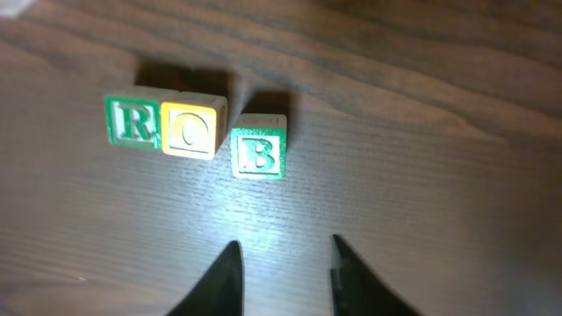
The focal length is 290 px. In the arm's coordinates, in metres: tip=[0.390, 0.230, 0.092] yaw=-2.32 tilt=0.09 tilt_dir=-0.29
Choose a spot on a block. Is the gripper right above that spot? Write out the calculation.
Block: pixel (258, 132)
Where the gripper would land: (283, 176)
Error right in the picture ≈ -0.014 m
Error up in the picture ≈ 0.025 m
Picture right, in the arm's axes = (cos(yaw), sin(yaw)) = (cos(-2.32), sin(-2.32)) = (-0.681, -0.732)
Picture up, in the arm's axes = (-sin(yaw), cos(yaw)) = (0.732, -0.681)
Move = error right × picture right + error up × picture up = -0.014 × (-0.681, -0.732) + 0.025 × (0.732, -0.681) = (0.028, -0.007) m
New position = tip + move = (0.390, 0.230) + (0.028, -0.007) = (0.418, 0.223) m
Distance to move = √(0.028² + (-0.007)²) = 0.029 m
Lined up (within 0.02 m)? 0.029 ≥ 0.02, so no
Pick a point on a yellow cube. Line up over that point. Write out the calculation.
Yellow cube: pixel (191, 114)
Where the gripper would land: (283, 176)
Error right in the picture ≈ -0.048 m
Error up in the picture ≈ 0.034 m
Picture right, in the arm's axes = (cos(yaw), sin(yaw)) = (cos(-2.32), sin(-2.32)) = (-0.681, -0.732)
Picture up, in the arm's axes = (-sin(yaw), cos(yaw)) = (0.732, -0.681)
Move = error right × picture right + error up × picture up = -0.048 × (-0.681, -0.732) + 0.034 × (0.732, -0.681) = (0.058, 0.012) m
New position = tip + move = (0.390, 0.230) + (0.058, 0.012) = (0.448, 0.242) m
Distance to move = √(0.058² + 0.012²) = 0.059 m
Lined up to begin with (within 0.02 m)? 0.059 ≥ 0.02, so no
